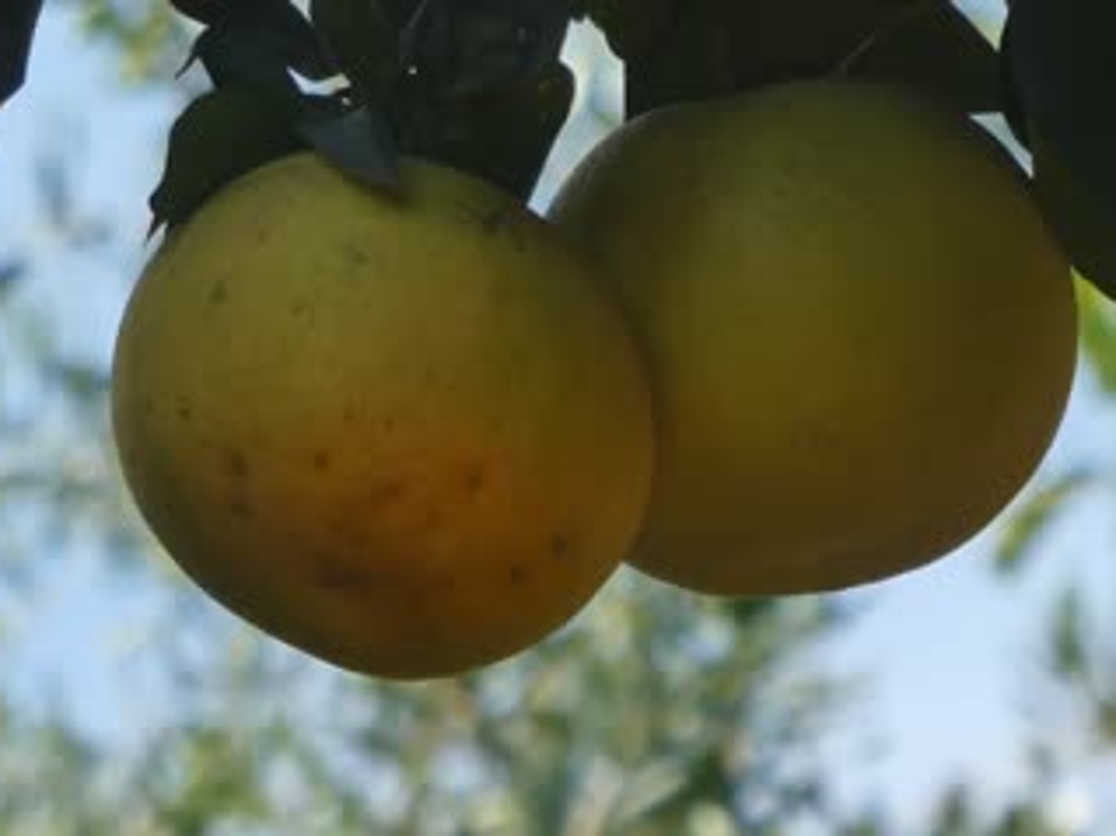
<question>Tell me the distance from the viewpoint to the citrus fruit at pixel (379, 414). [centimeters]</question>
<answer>About 101.4 centimeters from the camera.</answer>
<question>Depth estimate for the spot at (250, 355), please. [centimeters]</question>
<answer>The camera is 102.0 centimeters from the spot at (250, 355).</answer>
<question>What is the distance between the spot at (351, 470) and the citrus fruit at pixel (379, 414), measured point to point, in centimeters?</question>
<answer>They're about 1.2 centimeters apart.</answer>
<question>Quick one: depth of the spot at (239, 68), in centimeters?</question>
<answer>About 108.8 centimeters.</answer>
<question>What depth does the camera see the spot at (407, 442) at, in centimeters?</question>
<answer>That's 101.7 centimeters.</answer>
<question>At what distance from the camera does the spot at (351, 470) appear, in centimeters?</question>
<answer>The depth is 101.7 centimeters.</answer>
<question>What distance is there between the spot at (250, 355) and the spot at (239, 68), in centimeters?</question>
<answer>Close to 8.8 centimeters.</answer>
